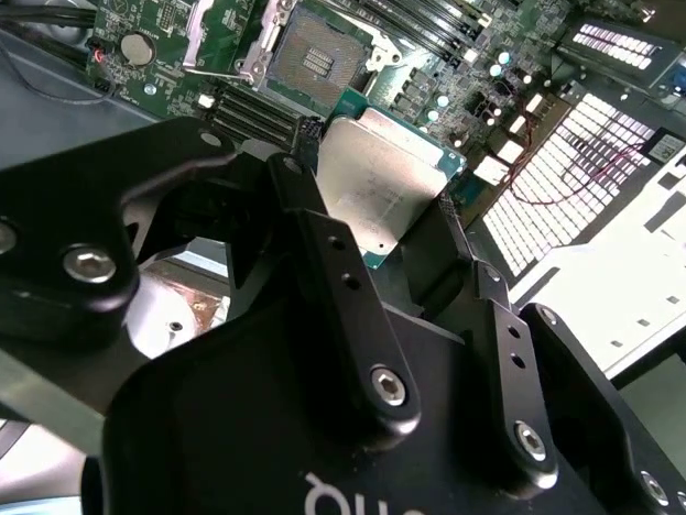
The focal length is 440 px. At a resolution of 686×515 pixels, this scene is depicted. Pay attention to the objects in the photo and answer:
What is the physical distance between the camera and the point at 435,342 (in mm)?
95

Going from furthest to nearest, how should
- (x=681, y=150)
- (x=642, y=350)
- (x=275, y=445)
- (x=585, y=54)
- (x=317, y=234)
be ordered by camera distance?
1. (x=642, y=350)
2. (x=585, y=54)
3. (x=681, y=150)
4. (x=317, y=234)
5. (x=275, y=445)

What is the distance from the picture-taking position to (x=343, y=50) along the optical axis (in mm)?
301

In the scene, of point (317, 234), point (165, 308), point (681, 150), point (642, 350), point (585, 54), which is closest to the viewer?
point (317, 234)

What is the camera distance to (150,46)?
11.55 inches

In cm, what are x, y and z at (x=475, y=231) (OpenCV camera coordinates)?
(10.5, -2.1, 34.7)

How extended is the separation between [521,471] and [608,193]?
206 mm

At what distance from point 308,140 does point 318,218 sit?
2.01 inches

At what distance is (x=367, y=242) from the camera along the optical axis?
163 mm

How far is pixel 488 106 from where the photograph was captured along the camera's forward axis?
12.90 inches

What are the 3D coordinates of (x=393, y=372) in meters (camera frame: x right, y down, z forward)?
(0.008, 0.019, 0.071)

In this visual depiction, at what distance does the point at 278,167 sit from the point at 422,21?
9.40 inches

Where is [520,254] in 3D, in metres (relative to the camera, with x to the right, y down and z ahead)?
(0.116, -0.002, 0.286)

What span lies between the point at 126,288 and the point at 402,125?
0.102 metres

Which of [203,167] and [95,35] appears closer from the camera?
[203,167]

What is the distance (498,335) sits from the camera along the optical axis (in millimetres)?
96

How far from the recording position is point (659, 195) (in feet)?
0.687

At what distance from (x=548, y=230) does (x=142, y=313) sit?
36.8 cm

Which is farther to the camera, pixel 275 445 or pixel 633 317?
pixel 633 317

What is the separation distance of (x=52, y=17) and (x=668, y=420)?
214.1cm

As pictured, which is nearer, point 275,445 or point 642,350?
point 275,445

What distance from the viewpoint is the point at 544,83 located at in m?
0.315

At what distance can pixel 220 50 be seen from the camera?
0.300m
